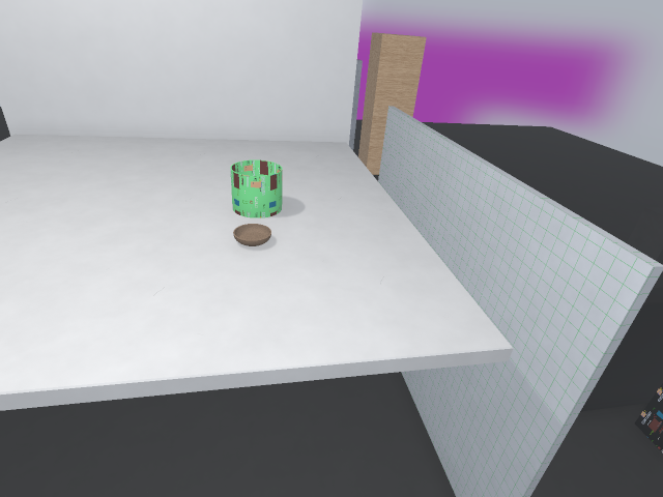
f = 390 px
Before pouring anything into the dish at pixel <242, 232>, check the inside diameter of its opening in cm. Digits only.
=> 6.9
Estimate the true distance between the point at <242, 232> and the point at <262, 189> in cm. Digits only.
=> 11.1
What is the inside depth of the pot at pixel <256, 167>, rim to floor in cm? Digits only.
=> 9.1
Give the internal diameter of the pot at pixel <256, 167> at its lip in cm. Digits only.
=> 11.0
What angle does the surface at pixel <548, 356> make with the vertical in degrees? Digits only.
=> 0
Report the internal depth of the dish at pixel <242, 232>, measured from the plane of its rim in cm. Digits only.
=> 1.5
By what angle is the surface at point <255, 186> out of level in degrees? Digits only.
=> 90
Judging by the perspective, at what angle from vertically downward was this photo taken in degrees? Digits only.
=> 60
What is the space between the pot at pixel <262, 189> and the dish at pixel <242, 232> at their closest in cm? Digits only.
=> 6.8
